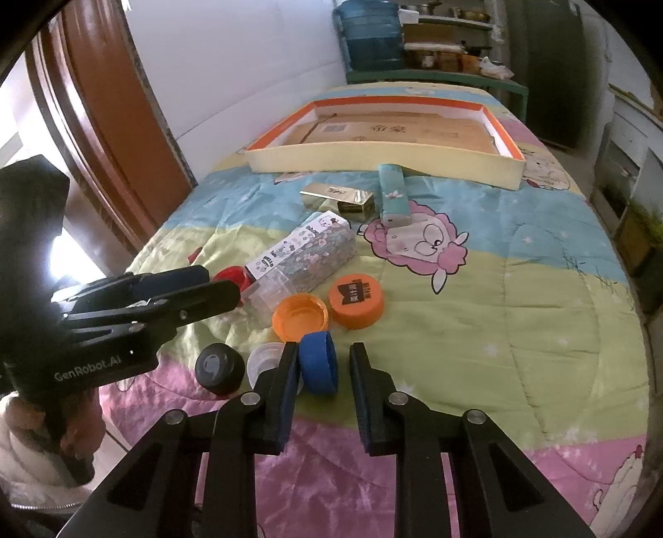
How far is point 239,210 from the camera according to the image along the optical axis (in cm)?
23.3

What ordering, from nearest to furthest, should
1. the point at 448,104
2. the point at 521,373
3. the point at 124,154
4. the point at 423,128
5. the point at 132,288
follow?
the point at 521,373, the point at 132,288, the point at 124,154, the point at 423,128, the point at 448,104

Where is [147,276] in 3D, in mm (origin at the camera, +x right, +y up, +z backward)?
(-126, 4, -147)

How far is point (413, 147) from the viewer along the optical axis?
19.7 centimetres

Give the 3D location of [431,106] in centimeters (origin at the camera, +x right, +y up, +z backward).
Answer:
(16.9, 28.8, -31.7)

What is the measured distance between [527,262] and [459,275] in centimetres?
5.9

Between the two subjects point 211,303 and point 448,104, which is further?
point 448,104

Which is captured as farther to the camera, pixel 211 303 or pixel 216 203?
pixel 216 203

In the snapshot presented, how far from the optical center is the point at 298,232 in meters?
0.182

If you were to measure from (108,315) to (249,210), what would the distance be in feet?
0.561

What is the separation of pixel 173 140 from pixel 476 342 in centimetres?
38.9

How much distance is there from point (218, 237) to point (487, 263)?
21.8cm

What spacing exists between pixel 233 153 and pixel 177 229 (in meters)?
0.189

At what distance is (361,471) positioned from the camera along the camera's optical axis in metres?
0.091

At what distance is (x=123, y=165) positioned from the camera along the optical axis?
0.204 m

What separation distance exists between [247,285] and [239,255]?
43mm

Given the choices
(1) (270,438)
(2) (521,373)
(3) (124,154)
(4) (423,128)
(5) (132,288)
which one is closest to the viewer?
(1) (270,438)

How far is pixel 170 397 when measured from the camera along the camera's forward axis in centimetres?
13.0

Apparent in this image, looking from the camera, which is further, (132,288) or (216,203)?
(216,203)

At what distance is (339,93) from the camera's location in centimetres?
55.2

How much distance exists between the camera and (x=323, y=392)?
0.107 m

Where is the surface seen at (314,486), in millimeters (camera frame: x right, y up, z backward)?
(-6, -94, -90)

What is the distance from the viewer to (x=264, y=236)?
202mm
